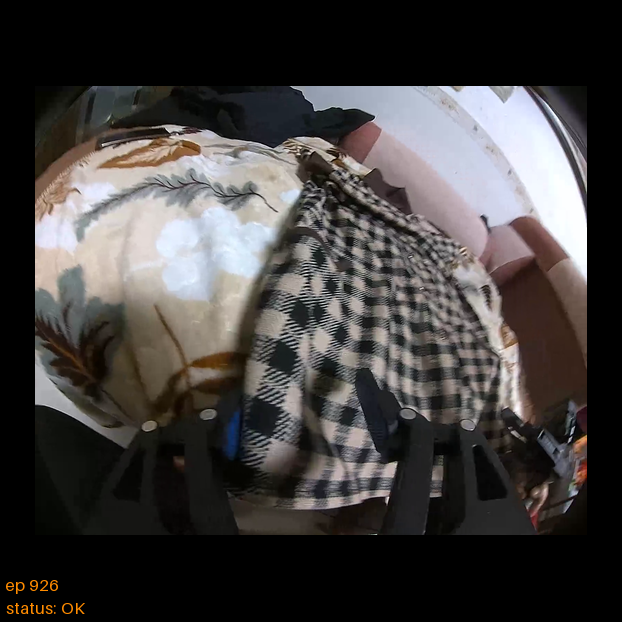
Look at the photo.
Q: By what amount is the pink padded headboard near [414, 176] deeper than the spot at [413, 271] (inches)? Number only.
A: 10.2
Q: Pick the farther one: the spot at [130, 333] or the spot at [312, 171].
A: spot at [312, 171]
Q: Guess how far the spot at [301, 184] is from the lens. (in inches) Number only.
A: 10.6
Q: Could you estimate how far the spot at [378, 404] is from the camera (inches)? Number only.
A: 3.2
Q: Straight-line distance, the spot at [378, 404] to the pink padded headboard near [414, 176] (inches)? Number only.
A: 30.4
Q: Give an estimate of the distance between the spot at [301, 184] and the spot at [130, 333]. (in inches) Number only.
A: 11.3
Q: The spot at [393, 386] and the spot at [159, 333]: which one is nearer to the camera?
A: spot at [159, 333]
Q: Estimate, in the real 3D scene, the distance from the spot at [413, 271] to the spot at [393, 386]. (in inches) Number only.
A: 7.8
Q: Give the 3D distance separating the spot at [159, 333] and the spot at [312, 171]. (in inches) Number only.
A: 12.3
